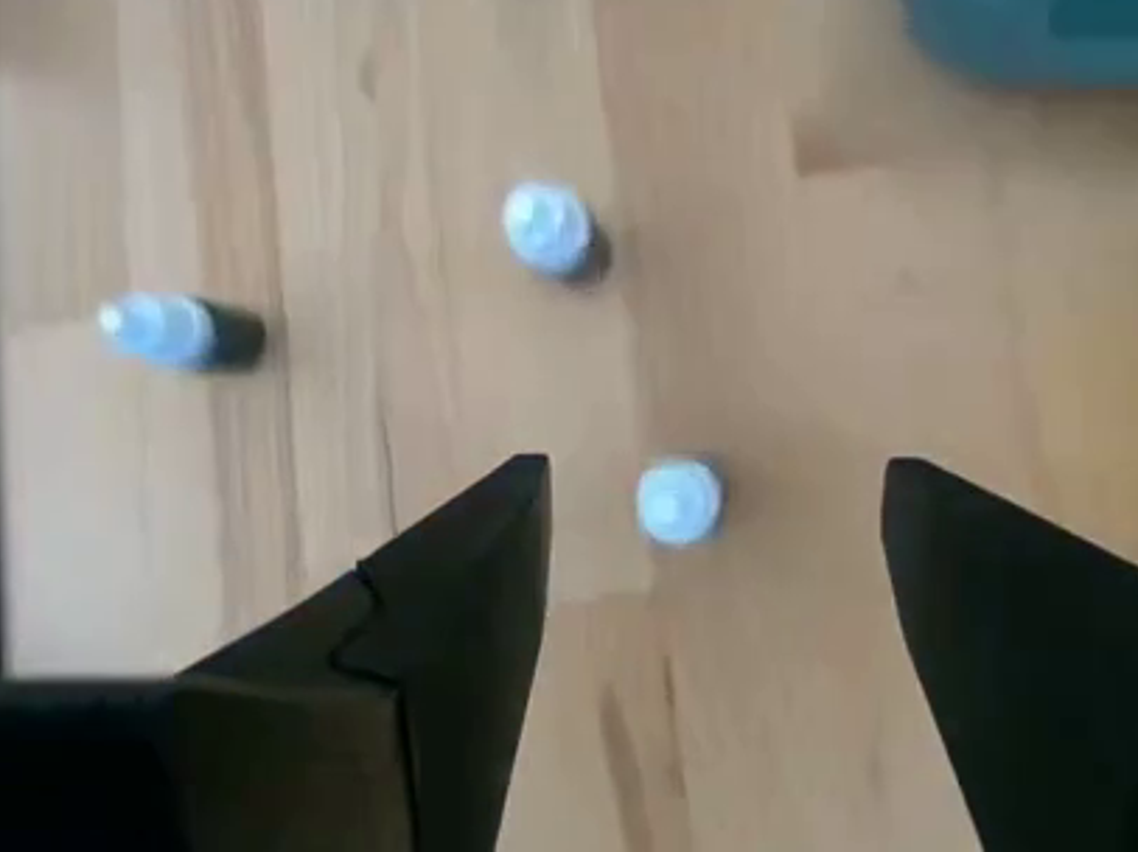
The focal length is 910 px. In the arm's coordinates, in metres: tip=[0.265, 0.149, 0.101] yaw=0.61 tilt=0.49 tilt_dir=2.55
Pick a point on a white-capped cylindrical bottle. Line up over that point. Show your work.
White-capped cylindrical bottle: pixel (679, 508)
Going straight down, the gripper lands at: (774, 466)
Error right in the picture ≈ -0.017 m
Error up in the picture ≈ -0.007 m
Picture right, in the arm's axes = (cos(yaw), sin(yaw)) = (cos(0.61), sin(0.61)) = (0.820, 0.573)
Picture up, in the arm's axes = (-sin(yaw), cos(yaw)) = (-0.573, 0.820)
Move = error right × picture right + error up × picture up = -0.017 × (0.820, 0.573) + (-0.007) × (-0.573, 0.820) = (-0.010, -0.015) m
Goal = tip + move = (0.265, 0.149) + (-0.010, -0.015) = (0.255, 0.134) m
Length of the move = √((-0.010)² + (-0.015)²) = 0.018 m
Lined up already (within 0.02 m)? 0.018 < 0.02, so yes
